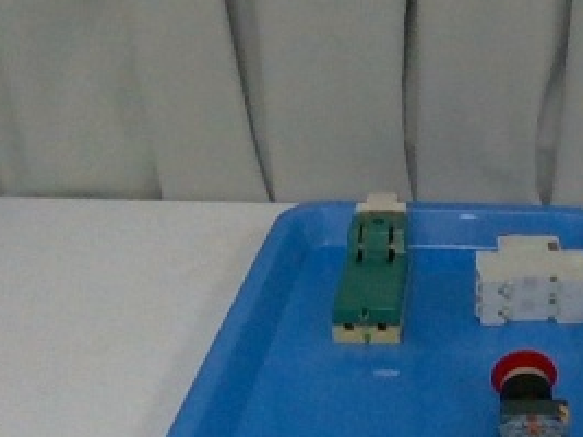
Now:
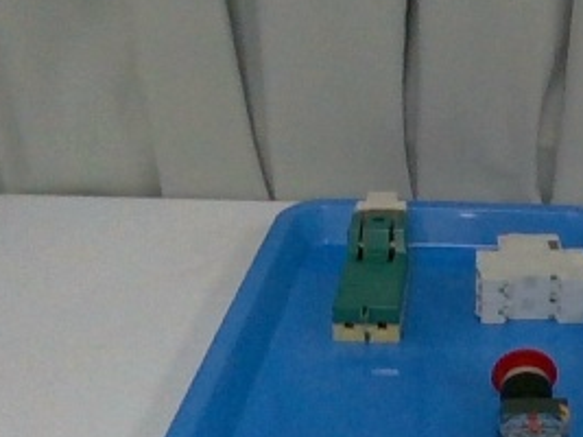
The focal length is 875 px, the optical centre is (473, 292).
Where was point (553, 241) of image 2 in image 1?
[552, 242]
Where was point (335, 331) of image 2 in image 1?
[335, 332]
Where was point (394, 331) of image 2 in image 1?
[393, 332]
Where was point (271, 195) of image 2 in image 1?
[271, 197]
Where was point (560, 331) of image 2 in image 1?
[559, 331]
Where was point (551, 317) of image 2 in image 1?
[550, 318]
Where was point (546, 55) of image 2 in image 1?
[546, 57]
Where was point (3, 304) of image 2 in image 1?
[3, 307]
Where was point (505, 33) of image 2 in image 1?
[504, 35]
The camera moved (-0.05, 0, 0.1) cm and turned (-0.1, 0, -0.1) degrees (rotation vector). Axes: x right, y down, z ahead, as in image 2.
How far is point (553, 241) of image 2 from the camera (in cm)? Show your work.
Same point in image 1: (552, 242)
Lens distortion: small
Corrected for the turn = (552, 242) rotated by (0.1, 0, 0.1) degrees = (552, 241)
Disparity in x = 552 - 553 = -1 px, too small to triangulate
Estimated depth ≈ 62.2 cm
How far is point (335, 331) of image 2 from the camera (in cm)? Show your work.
Same point in image 1: (335, 332)
Lens distortion: small
Corrected for the turn = (335, 332) rotated by (0.1, 0, 0.1) degrees = (335, 330)
Disparity in y = 330 - 331 = -1 px, too small to triangulate
Estimated depth ≈ 57.2 cm
